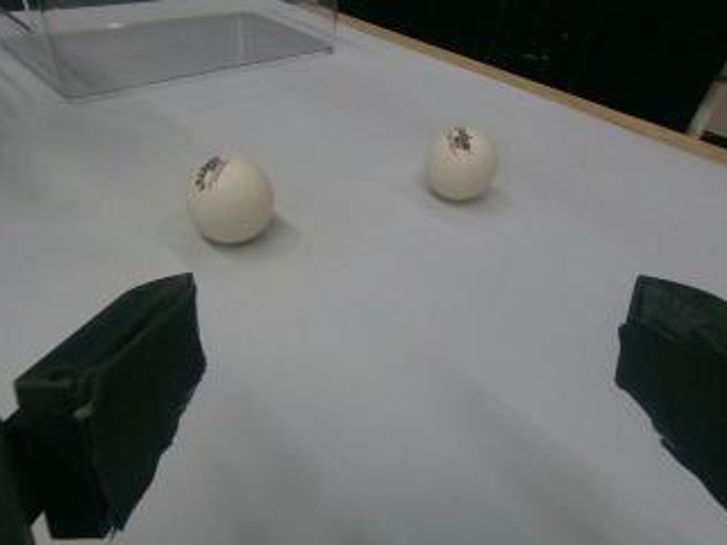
Measured side to side, is the ping-pong ball at x=230, y=191 larger than 0.8 in? Answer yes or no.
Yes
What distance separates the ping-pong ball at x=230, y=191 from the camera? No need to be exact.
8 in
